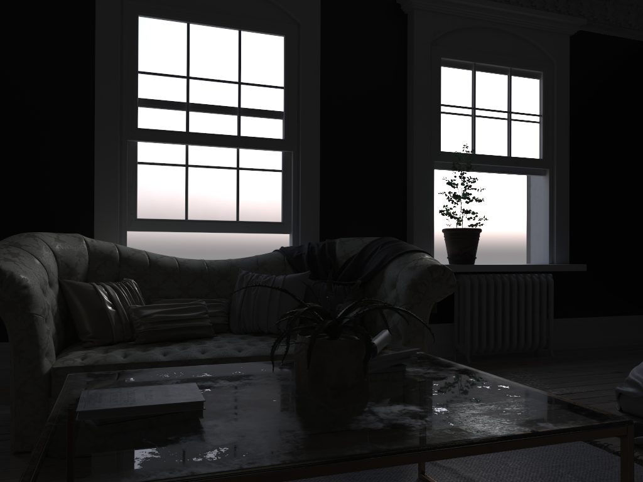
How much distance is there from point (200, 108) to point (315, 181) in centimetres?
114

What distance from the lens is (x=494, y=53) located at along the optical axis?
558cm

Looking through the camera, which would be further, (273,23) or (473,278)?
(473,278)

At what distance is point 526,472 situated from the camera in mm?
2535

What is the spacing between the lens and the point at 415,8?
5.23 metres

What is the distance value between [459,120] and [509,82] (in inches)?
28.8

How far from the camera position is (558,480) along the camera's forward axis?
2.45 meters

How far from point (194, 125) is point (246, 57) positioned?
753 millimetres

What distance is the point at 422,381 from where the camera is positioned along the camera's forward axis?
189 cm

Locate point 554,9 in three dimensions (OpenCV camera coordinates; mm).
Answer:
(2477, -2582, 5912)

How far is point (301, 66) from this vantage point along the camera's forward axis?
4.85m

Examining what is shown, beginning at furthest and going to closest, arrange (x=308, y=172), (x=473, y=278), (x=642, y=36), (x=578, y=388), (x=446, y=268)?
(x=642, y=36), (x=473, y=278), (x=308, y=172), (x=578, y=388), (x=446, y=268)

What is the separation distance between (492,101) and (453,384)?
440 cm

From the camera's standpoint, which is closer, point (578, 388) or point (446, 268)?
point (446, 268)

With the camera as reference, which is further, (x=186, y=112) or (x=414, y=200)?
(x=414, y=200)

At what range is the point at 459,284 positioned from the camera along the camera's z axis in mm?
5227

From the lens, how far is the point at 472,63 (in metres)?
5.50

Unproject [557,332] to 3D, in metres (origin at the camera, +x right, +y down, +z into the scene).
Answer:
(2.52, 0.86, 5.92)

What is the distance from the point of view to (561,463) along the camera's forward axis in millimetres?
2652

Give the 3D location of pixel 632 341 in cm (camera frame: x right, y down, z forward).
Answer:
(349, 101, 625)

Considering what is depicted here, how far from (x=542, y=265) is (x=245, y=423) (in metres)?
4.75

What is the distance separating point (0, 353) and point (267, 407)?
3457mm

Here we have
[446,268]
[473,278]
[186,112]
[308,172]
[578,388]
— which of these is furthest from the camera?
[473,278]
